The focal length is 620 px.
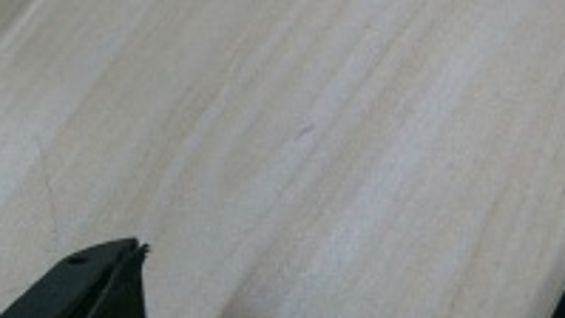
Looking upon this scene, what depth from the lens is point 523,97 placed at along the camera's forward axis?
0.122m

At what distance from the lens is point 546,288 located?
10.5 centimetres

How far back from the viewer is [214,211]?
12.7cm

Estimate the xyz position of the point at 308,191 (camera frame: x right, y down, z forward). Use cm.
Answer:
(0.5, 0.7, 12.4)

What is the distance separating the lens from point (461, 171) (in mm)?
118

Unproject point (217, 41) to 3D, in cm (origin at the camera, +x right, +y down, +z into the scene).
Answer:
(-1.4, -2.6, 14.5)

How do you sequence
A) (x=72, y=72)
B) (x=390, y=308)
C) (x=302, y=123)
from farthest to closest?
(x=72, y=72)
(x=302, y=123)
(x=390, y=308)

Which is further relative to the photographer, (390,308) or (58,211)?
(58,211)

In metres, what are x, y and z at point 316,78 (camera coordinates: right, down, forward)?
(0.008, -0.017, 0.135)

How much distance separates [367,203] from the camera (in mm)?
120

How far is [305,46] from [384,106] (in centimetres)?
2.4

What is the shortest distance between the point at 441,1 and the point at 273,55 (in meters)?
0.038

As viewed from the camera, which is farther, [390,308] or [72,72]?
[72,72]

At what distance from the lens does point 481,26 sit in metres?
0.131

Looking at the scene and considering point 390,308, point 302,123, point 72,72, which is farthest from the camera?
point 72,72

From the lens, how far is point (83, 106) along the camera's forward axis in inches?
5.76

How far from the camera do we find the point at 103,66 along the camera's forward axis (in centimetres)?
15.0

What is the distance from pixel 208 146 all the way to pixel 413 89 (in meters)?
0.045

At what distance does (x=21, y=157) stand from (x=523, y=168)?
109mm

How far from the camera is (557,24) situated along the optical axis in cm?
12.7

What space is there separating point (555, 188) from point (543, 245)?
0.038 ft

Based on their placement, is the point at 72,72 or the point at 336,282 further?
the point at 72,72

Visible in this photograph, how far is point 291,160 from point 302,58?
0.024 meters
